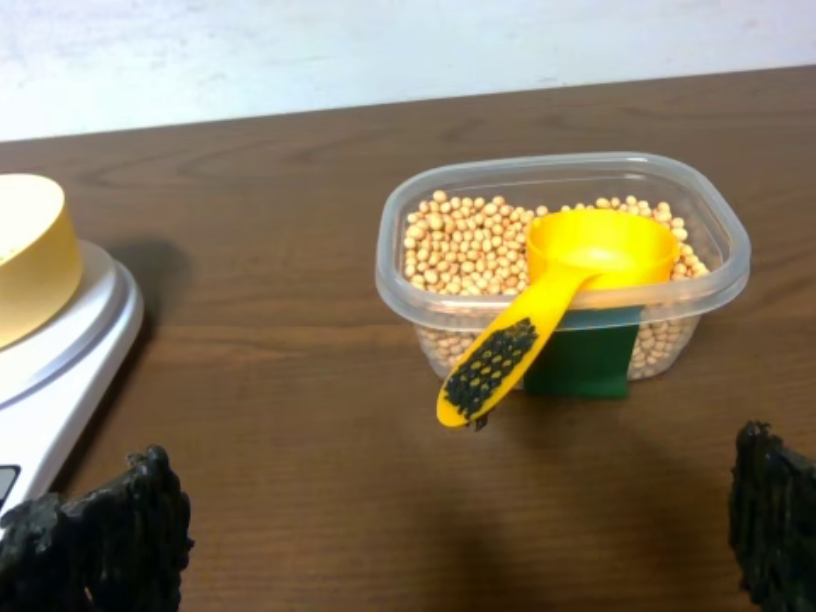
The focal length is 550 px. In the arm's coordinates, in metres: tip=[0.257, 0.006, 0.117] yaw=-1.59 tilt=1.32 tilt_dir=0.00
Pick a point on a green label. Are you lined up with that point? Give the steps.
Green label: pixel (577, 361)
Where the gripper would land if lowered vertically: below the picture
Offset right in the picture ≈ 0.051 m
Offset up in the picture ≈ 0.123 m
Picture right, in the arm's axes = (cos(yaw), sin(yaw)) = (cos(-1.59), sin(-1.59)) = (-0.019, -1.000)
Picture up, in the arm's axes = (-sin(yaw), cos(yaw)) = (1.000, -0.019)
Move = offset right × picture right + offset up × picture up = 0.051 × (-0.019, -1.000) + 0.123 × (1.000, -0.019) = (0.122, -0.053) m
Goal = tip + move = (0.257, 0.006) + (0.122, -0.053) = (0.379, -0.047) m
Distance to move = √(0.122² + (-0.053)²) = 0.133 m
Lined up (within 0.02 m)? 0.133 ≥ 0.02, so no
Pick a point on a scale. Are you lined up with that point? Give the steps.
Scale: pixel (26, 395)
Where the gripper would land if lowered vertically: below the picture
Offset right in the picture ≈ -0.210 m
Offset up in the picture ≈ 0.124 m
Picture right, in the arm's axes = (cos(yaw), sin(yaw)) = (cos(-1.59), sin(-1.59)) = (-0.019, -1.000)
Picture up, in the arm's axes = (-sin(yaw), cos(yaw)) = (1.000, -0.019)
Move = offset right × picture right + offset up × picture up = -0.210 × (-0.019, -1.000) + 0.124 × (1.000, -0.019) = (0.128, 0.208) m
Goal = tip + move = (0.257, 0.006) + (0.128, 0.208) = (0.385, 0.214) m
Distance to move = √(0.128² + 0.208²) = 0.244 m
Lined up (within 0.02 m)? 0.244 ≥ 0.02, so no
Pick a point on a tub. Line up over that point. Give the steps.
Tub: pixel (471, 252)
Where the gripper would land if lowered vertically: below the picture
Offset right in the picture ≈ 0.008 m
Offset up in the picture ≈ 0.177 m
Picture right, in the arm's axes = (cos(yaw), sin(yaw)) = (cos(-1.59), sin(-1.59)) = (-0.019, -1.000)
Picture up, in the arm's axes = (-sin(yaw), cos(yaw)) = (1.000, -0.019)
Move = offset right × picture right + offset up × picture up = 0.008 × (-0.019, -1.000) + 0.177 × (1.000, -0.019) = (0.177, -0.011) m
Goal = tip + move = (0.257, 0.006) + (0.177, -0.011) = (0.434, -0.005) m
Distance to move = √(0.177² + (-0.011)²) = 0.177 m
Already lined up (within 0.02 m)? 0.177 ≥ 0.02, so no
